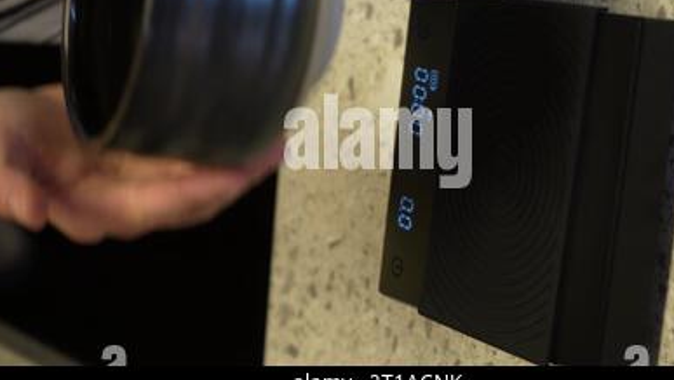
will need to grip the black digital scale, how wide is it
12.8 cm.

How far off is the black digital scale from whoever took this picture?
52.2 cm.

